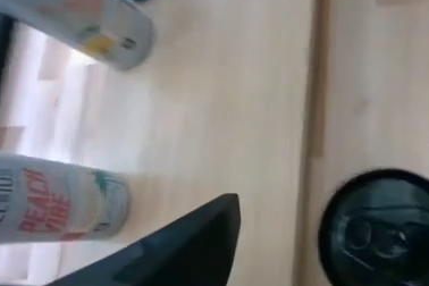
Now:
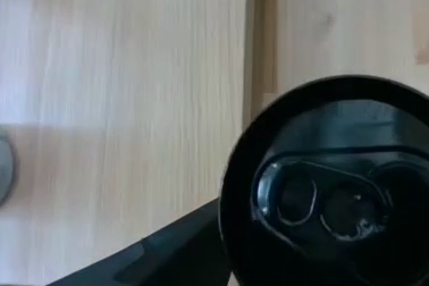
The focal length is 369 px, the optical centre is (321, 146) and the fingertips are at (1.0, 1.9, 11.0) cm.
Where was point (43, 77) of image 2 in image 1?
[154, 141]
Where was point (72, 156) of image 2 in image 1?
[170, 197]
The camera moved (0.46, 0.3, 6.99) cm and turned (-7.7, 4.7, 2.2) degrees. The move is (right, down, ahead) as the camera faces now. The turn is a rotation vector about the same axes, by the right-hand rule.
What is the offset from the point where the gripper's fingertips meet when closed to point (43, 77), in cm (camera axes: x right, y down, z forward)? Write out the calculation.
Same point in image 1: (154, 141)
Lens distortion: small
With the camera's turn undone = (154, 141) rotated by (7.7, -4.7, -2.2) degrees = (113, 97)
Shift in x = 113 - 43 = 70 px
Pixels from centre = 113 - 321 = -208 px
Depth = (focal length * move right - pixels from centre * move ahead) / shift = (369 * 0.46 - (-208) * 6.99) / 70 = (169.74 - (-1453.92)) / 70 = 1623.66 / 70 = 23.2 cm
Right of the camera ~ -17.7 cm
Down from the camera ~ -4.4 cm
From the fingertips = (right, down, depth) - fingertips = (-17.7, -4.4, 23.2) - (1.0, 1.9, 11.0) = (-18.7, -6.3, 12.2) cm
Between the fingers? no
